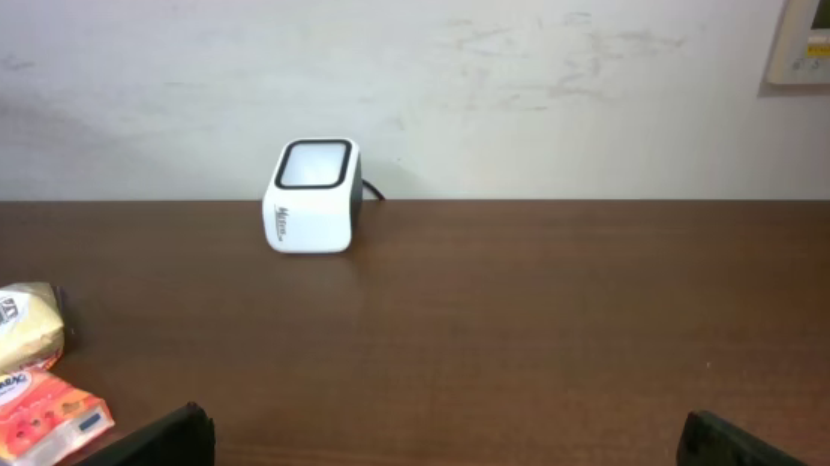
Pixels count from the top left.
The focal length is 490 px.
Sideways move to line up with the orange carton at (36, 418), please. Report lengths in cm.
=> Measured left/right from the fingertips, the orange carton sits 24.3 centimetres to the left.
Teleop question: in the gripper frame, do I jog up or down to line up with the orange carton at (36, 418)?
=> For pointing at the orange carton at (36, 418), the required vertical shift in the gripper's frame is down.
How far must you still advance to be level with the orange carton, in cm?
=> Along the tool axis, the orange carton sits beyond the tool tip by 14.6 centimetres.
